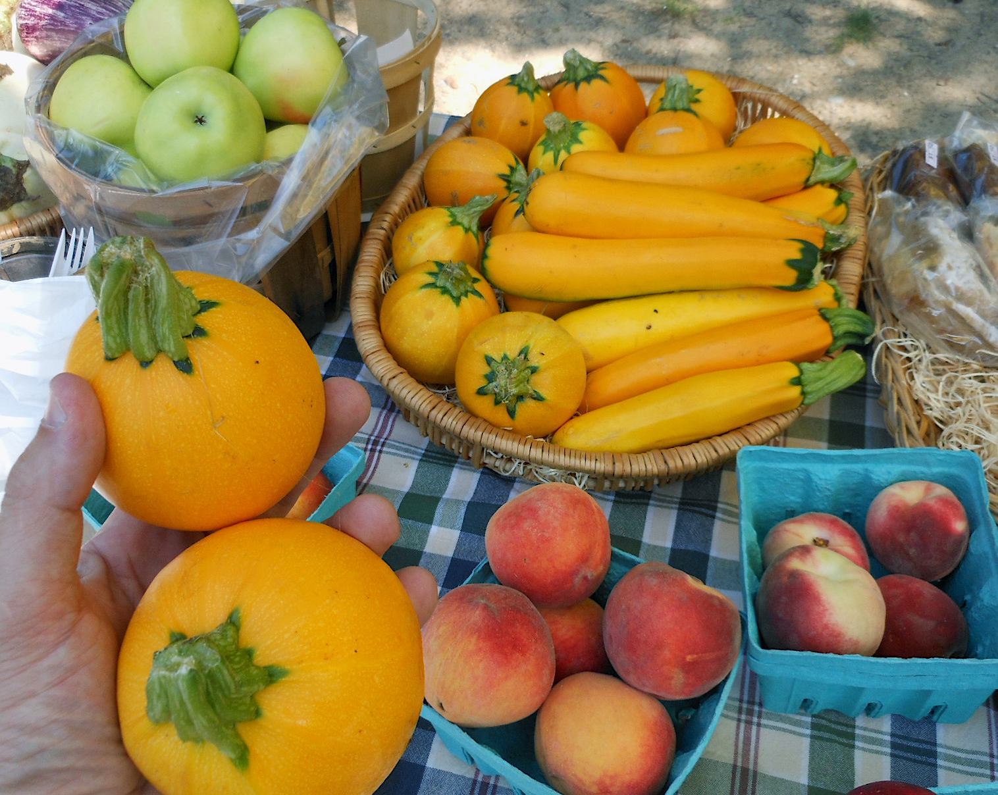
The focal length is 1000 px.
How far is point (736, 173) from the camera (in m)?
0.710
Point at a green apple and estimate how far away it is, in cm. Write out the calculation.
Location: (199, 126)
Edges: (135, 139), (262, 114)
Size in pixels = √((262 - 135)² + (139 - 114)²) = 129 px
True size ≈ 7.9 cm
Distance = focal length · true size / size in pixels = 1000 · 7.9 / 129 = 61.2 cm
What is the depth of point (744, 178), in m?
0.712
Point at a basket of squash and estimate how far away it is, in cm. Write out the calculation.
Location: (618, 274)
Edges: (354, 325), (862, 226)
Size in pixels = √((862 - 354)² + (325 - 226)²) = 518 px
True size ≈ 34.6 cm
Distance = focal length · true size / size in pixels = 1000 · 34.6 / 518 = 66.8 cm
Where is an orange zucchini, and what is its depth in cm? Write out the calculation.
Location: (643, 264)
Edges: (481, 267), (819, 264)
Size in pixels = √((819 - 481)² + (267 - 264)²) = 338 px
True size ≈ 22.3 cm
Distance = focal length · true size / size in pixels = 1000 · 22.3 / 338 = 66.0 cm
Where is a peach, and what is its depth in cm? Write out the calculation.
Location: (486, 655)
Edges: (480, 582), (492, 725)
Size in pixels = √((492 - 480)² + (725 - 582)²) = 144 px
True size ≈ 7.0 cm
Distance = focal length · true size / size in pixels = 1000 · 7.0 / 144 = 48.6 cm
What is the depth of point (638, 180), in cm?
70.5
